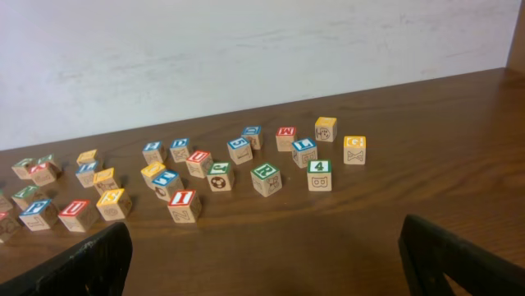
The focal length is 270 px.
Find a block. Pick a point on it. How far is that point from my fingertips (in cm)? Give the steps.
Where the fingertips would meet: at (259, 244), depth ≈ 9.5 cm
Block: at (267, 181), depth ≈ 34.8 cm
Ahead = object depth − fingertip depth = 34.8 − 9.5 = 25.3 cm
Right of the fingertips ≈ 1.0 cm
Down from the fingertips ≈ 1.0 cm
Total distance = √(ahead² + right² + down²) = √(25.3² + 1.0² + 1.0²) = 25.3 cm
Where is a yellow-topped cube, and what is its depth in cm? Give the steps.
Pixel: (326, 122)
Edge pixels: (326, 117), (326, 141)
Apparent size = 141 − 117 = 24 px
Real size ≈ 3.9 cm
Distance from the camera = focal length × real size ÷ apparent size = 270 × 3.9 ÷ 24 = 43.9 cm
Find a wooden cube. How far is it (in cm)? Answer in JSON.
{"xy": [113, 205], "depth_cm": 35.4}
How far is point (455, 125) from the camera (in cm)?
42.7
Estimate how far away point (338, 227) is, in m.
0.30
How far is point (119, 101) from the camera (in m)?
0.60
